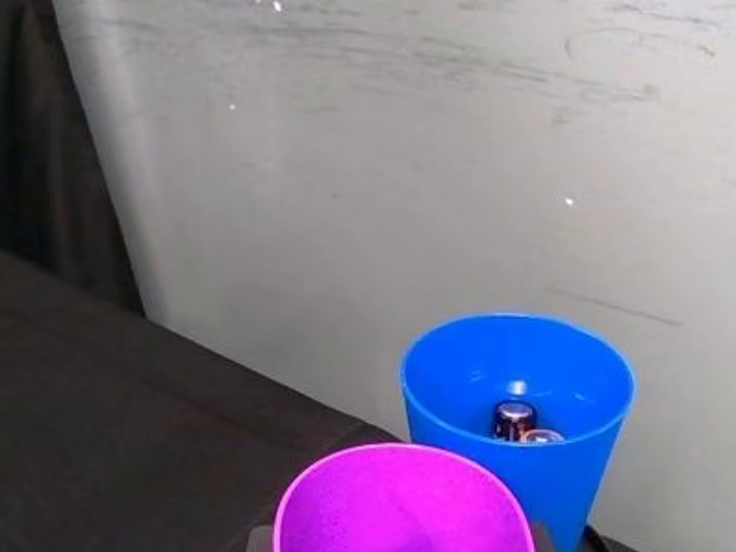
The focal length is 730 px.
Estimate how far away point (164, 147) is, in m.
0.94
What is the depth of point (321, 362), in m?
0.94
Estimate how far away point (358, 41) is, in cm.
68.3
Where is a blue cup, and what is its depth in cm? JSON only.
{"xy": [481, 362], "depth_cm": 23.3}
